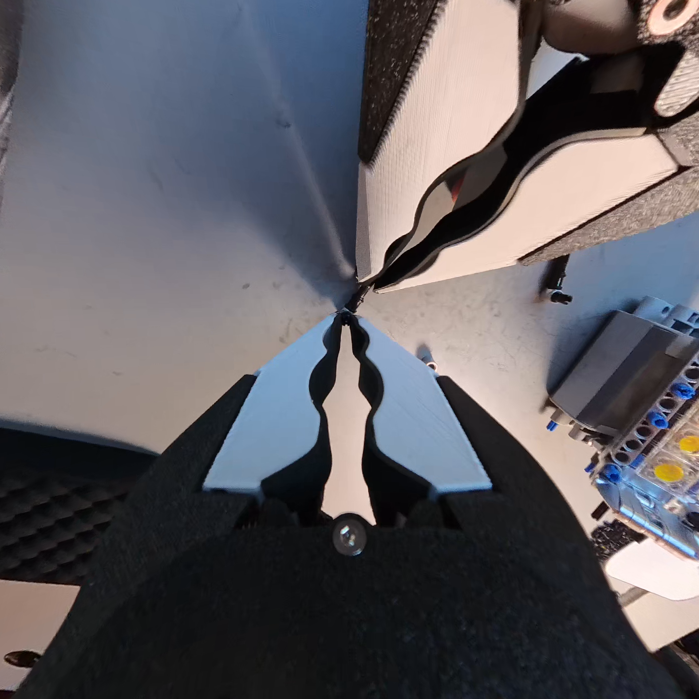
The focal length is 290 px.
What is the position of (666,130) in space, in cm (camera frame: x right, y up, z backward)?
(6.6, 4.6, -6.1)

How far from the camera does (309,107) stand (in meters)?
0.121

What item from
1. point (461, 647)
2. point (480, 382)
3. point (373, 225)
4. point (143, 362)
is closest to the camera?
point (461, 647)

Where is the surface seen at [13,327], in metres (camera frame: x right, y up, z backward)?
(-0.172, 0.011, -0.150)

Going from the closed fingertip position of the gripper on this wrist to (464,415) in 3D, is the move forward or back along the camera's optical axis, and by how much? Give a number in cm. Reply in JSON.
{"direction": "back", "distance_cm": 7.1}

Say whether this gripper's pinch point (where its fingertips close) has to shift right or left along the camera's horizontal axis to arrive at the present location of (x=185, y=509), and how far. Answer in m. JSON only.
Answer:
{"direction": "left", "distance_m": 0.033}

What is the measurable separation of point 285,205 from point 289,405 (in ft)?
0.323

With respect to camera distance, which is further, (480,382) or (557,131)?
(480,382)

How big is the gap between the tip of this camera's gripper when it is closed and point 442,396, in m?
0.076

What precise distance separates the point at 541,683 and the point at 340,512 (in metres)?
0.214

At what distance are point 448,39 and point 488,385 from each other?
6.69 inches

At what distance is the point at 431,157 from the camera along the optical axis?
0.258 feet

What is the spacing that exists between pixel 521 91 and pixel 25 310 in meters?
0.220

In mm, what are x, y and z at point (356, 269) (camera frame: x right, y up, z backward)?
(4, 41, -151)

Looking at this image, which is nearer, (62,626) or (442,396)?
(62,626)

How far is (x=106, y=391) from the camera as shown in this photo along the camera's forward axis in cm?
17.0

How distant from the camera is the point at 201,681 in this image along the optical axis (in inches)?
1.48

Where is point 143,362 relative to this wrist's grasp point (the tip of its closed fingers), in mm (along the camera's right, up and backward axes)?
(-115, -22, -12)

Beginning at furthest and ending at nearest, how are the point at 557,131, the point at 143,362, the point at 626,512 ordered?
1. the point at 143,362
2. the point at 626,512
3. the point at 557,131

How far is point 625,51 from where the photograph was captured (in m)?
0.066

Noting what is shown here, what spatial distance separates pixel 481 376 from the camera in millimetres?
185

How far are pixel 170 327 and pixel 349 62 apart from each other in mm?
146

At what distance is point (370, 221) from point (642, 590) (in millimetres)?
487

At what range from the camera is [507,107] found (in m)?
0.065

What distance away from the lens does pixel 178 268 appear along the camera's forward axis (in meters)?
0.145

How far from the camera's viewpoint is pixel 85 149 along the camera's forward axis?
4.78 inches

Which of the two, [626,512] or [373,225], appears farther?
[626,512]
